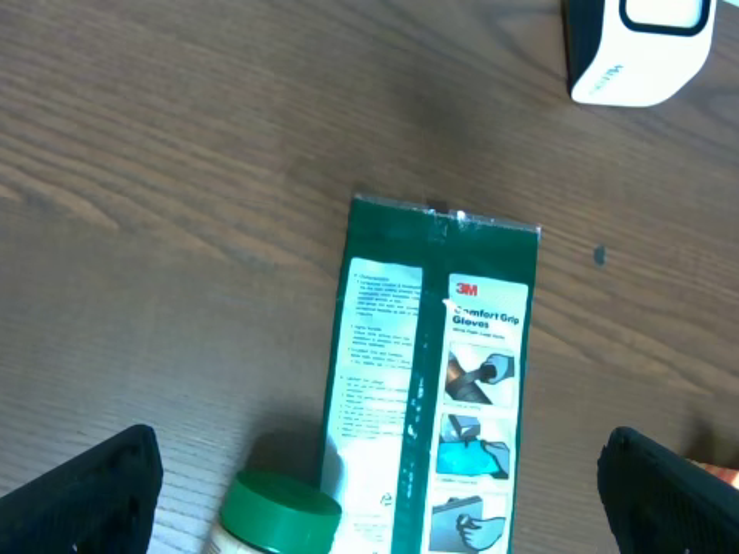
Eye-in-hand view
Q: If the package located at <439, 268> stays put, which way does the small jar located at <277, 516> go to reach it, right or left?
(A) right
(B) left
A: (A) right
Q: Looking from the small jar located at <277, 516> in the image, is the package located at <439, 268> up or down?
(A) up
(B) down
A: (A) up
